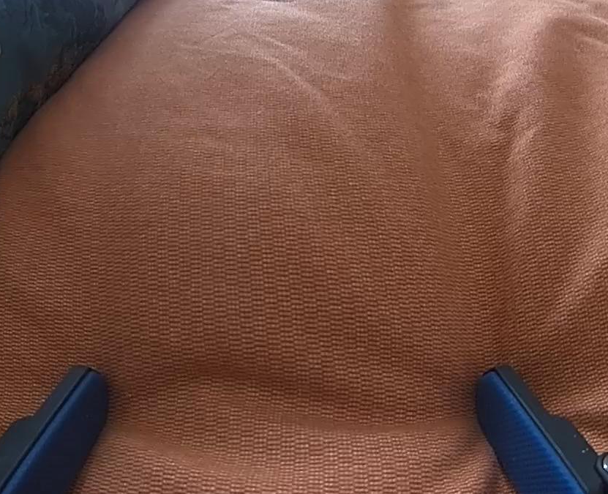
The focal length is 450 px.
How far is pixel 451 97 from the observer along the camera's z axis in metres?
0.130

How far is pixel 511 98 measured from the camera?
0.125 meters

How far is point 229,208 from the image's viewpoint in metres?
0.110

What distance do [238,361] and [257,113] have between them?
0.071 m

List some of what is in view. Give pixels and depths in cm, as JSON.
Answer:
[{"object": "orange cover", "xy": [408, 133], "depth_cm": 12.1}]

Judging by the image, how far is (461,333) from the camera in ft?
0.320

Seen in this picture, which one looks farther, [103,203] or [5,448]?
[103,203]

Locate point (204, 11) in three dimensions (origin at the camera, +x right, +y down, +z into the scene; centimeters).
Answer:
(-4.4, -10.5, 17.9)

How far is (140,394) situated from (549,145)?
0.413 ft

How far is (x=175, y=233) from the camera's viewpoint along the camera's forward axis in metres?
0.108

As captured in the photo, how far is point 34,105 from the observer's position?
5.85 inches

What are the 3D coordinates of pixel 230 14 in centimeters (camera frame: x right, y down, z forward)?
(-3.1, -9.9, 17.3)

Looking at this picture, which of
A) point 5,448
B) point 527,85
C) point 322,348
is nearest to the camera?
point 5,448

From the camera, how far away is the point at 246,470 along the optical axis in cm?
8.3

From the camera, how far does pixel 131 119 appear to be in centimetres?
13.3

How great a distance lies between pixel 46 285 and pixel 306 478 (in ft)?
0.257

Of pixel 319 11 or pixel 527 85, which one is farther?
pixel 319 11

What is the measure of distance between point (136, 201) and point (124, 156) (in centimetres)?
1.9
